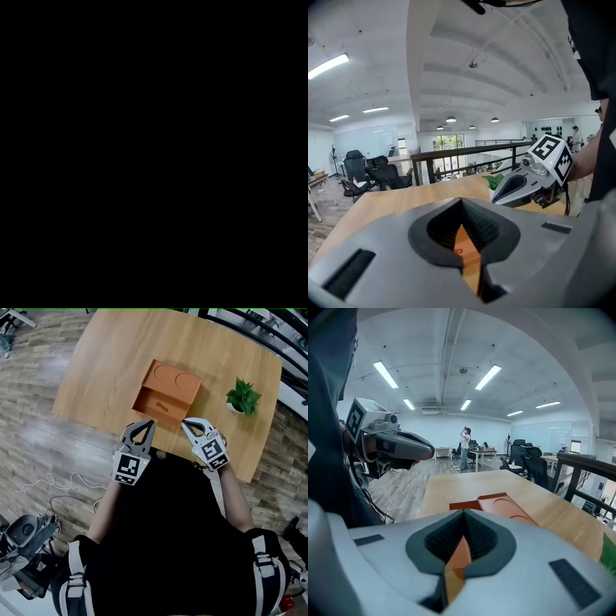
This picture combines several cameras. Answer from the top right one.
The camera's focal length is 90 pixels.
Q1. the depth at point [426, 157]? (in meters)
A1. 0.860

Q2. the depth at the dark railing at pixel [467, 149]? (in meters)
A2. 1.035

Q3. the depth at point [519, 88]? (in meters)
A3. 3.721

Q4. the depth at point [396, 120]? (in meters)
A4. 4.280

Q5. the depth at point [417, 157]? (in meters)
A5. 0.823

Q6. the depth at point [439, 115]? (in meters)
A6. 6.398

